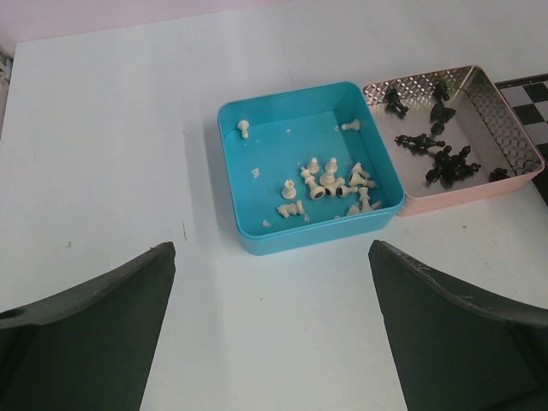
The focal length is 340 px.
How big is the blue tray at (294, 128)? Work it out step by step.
Actual size ~ 19.4 cm
Opposite edges: (230, 182), (385, 148)
Apparent size = sqrt((385 - 230)**2 + (182 - 148)**2) = 159 px
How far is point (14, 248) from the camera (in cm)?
40.1
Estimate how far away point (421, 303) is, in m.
0.10
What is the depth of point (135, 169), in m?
0.44
